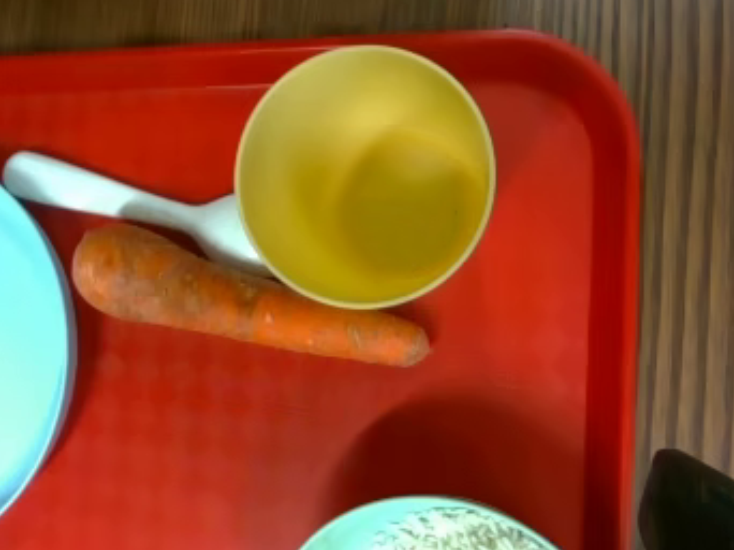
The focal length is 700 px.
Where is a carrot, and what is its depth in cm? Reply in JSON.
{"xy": [149, 282], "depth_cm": 27.0}
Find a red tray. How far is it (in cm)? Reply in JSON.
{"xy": [230, 439], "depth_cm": 29.3}
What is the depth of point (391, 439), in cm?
27.4
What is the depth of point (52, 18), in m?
0.343
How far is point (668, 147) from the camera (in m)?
0.255
